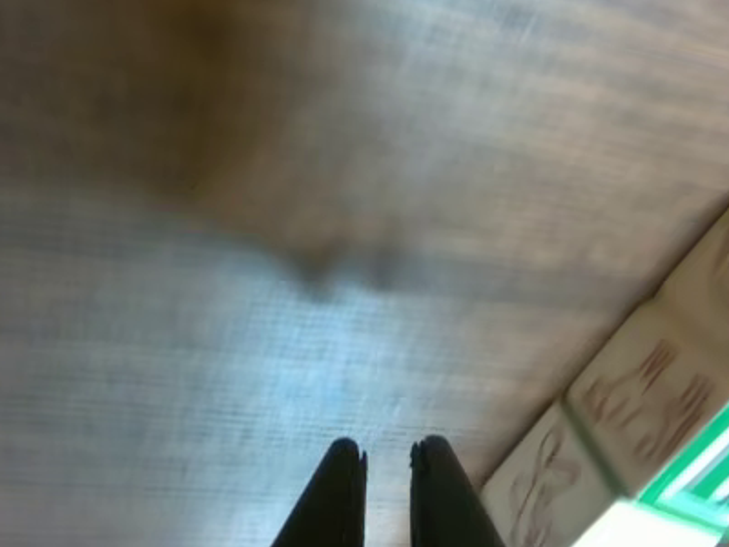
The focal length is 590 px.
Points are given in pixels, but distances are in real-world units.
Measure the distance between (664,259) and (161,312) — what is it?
0.326ft

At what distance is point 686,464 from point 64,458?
121 millimetres

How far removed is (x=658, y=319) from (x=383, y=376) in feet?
0.186

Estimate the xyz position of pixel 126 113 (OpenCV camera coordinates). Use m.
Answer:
(-0.037, -0.025, 0.094)

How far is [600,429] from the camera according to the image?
0.119 m

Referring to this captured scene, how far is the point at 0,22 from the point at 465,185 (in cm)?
7.6

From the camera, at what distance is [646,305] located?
0.121m

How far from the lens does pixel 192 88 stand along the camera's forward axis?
0.093 m

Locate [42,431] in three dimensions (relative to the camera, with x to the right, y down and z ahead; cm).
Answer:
(-6.5, 3.2, 12.1)

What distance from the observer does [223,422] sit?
12.5 centimetres

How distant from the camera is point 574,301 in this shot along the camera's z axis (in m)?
0.121

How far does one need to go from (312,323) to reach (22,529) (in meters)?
0.082

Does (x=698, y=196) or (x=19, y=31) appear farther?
(x=698, y=196)

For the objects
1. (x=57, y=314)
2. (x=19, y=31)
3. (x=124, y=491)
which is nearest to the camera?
(x=19, y=31)

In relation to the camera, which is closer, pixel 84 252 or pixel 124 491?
pixel 84 252

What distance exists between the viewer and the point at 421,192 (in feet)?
0.346

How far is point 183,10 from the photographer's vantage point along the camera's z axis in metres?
0.087

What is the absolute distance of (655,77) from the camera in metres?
0.100

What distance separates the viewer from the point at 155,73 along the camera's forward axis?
0.091 meters

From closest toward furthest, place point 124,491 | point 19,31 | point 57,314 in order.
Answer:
point 19,31 → point 57,314 → point 124,491

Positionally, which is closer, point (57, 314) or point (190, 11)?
point (190, 11)

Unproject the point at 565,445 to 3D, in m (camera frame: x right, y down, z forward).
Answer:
(0.042, 0.036, 0.124)
